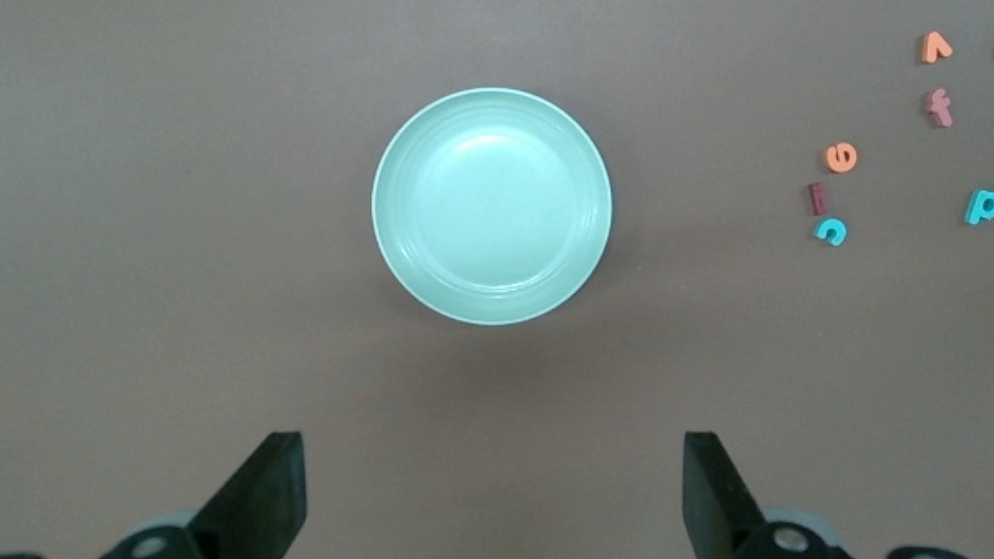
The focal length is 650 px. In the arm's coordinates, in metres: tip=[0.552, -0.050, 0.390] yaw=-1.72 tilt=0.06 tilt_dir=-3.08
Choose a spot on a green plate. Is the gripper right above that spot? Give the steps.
Green plate: at (490, 208)
Spot straight below the gripper: (518, 207)
Error right in the picture ≈ -0.024 m
Error up in the picture ≈ -0.001 m
Picture right, in the arm's axes = (cos(yaw), sin(yaw)) = (cos(-1.72), sin(-1.72)) = (-0.149, -0.989)
Picture up, in the arm's axes = (-sin(yaw), cos(yaw)) = (0.989, -0.149)
Move = error right × picture right + error up × picture up = -0.024 × (-0.149, -0.989) + (-0.001) × (0.989, -0.149) = (0.003, 0.024) m
Target = tip + move = (0.552, -0.050) + (0.003, 0.024) = (0.555, -0.026) m
Length of the move = √(0.003² + 0.024²) = 0.024 m
Lined up (within 0.02 m)? 0.024 ≥ 0.02, so no
